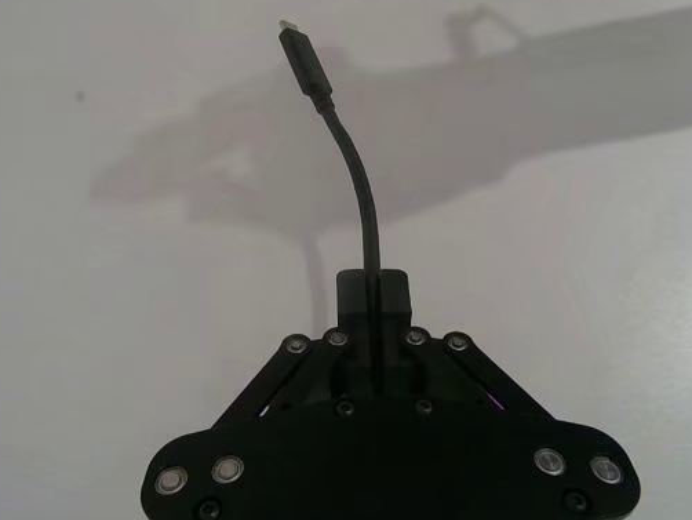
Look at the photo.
The depth of the spot at pixel (605,202) exceeds that of the spot at pixel (527,458) by 0.128 m.
The spot at pixel (341,206) sits 0.257 m from the camera.
The depth offset of the spot at pixel (37,254) relative to the spot at pixel (141,426) is 0.045 m.
For the spot at pixel (623,466) versus the spot at pixel (101,315), the deeper object is the spot at pixel (101,315).
